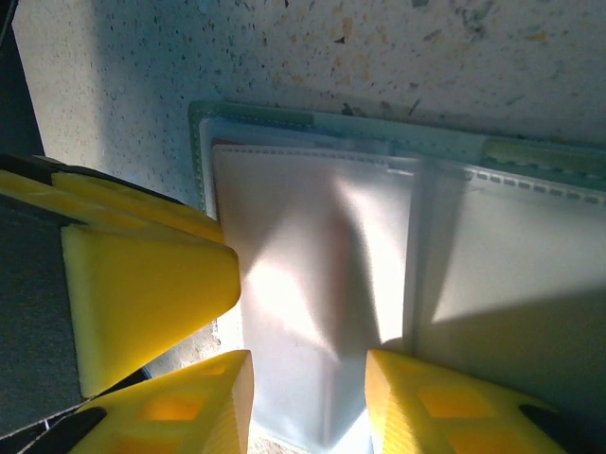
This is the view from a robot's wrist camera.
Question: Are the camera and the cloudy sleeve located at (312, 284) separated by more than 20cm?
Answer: no

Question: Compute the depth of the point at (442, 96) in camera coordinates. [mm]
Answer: 68mm

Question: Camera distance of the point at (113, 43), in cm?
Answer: 19.1cm

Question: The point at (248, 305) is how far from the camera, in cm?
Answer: 12.7cm

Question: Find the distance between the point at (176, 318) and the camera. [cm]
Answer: 8.4cm

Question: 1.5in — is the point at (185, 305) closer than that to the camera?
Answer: no

